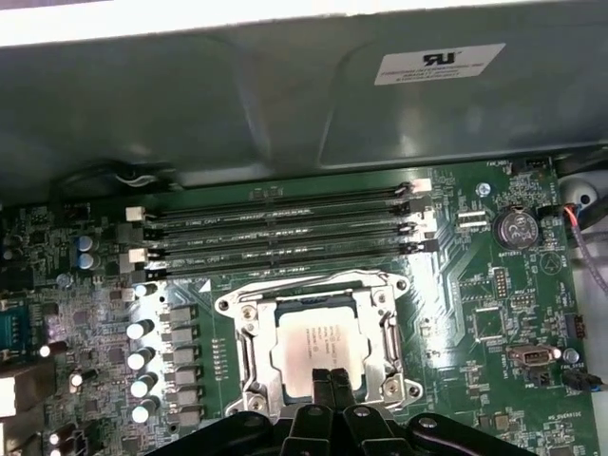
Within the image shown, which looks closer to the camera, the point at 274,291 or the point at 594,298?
the point at 274,291

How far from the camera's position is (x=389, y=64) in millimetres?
98

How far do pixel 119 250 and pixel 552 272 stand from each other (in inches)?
9.25

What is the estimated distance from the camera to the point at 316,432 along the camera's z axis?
93 mm

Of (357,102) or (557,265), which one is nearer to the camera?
(357,102)

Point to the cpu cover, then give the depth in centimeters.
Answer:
(380, 314), 19.3 centimeters

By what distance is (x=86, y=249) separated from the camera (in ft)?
0.623

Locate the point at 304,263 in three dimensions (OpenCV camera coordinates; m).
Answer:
(0.000, 0.016, 0.199)

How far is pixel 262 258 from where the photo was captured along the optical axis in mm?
199

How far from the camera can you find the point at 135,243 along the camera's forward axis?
0.604 ft

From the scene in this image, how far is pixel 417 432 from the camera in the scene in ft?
0.333

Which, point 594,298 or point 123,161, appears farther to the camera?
point 594,298

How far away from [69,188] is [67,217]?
2.9 centimetres

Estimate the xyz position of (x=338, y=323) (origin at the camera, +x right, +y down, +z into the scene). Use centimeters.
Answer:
(1.7, 4.6, 19.0)

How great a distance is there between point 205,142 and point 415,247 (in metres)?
0.117

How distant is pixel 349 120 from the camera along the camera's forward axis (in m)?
0.136

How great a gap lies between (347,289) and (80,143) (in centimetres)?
13.5

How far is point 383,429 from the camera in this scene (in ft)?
0.318
